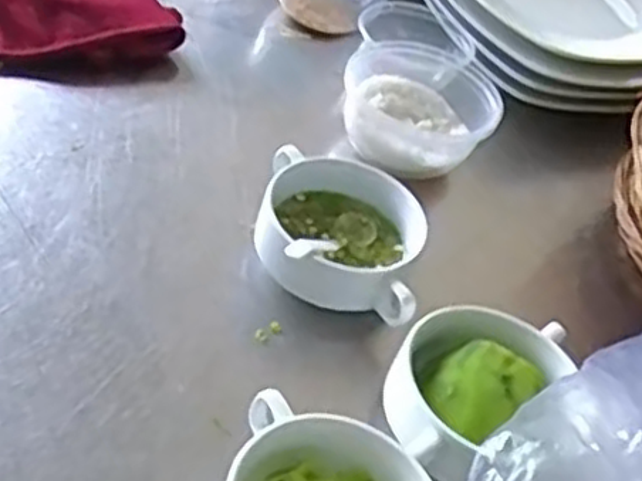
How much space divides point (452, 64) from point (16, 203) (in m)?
0.379

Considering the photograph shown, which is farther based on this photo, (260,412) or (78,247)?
(78,247)

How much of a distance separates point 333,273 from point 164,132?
7.83 inches

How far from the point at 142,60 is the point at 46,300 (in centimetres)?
26.5

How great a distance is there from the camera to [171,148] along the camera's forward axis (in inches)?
25.37

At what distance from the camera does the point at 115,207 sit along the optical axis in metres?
0.581

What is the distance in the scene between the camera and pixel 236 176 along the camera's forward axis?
634 mm

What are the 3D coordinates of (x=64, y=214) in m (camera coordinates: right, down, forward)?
(-0.168, -0.017, 0.566)

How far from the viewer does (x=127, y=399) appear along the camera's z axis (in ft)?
1.568

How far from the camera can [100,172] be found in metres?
0.602

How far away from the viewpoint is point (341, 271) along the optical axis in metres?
0.529

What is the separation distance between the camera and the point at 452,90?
76.1 cm

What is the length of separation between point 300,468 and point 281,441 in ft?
0.066

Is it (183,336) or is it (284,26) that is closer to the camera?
(183,336)

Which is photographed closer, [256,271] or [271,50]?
[256,271]

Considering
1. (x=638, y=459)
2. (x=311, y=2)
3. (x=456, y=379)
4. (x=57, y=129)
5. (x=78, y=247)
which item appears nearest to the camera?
(x=638, y=459)

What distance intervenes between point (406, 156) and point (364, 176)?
0.065 m

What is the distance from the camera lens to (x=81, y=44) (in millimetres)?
673

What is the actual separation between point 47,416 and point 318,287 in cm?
17.8

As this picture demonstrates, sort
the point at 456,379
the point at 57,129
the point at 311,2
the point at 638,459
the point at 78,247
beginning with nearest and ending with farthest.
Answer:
the point at 638,459 < the point at 456,379 < the point at 78,247 < the point at 57,129 < the point at 311,2

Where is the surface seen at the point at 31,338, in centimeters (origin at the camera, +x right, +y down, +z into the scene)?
(-16.4, 5.6, 48.6)

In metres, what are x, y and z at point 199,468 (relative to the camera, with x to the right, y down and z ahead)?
(-0.064, 0.121, 0.464)

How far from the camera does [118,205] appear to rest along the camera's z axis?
582 mm
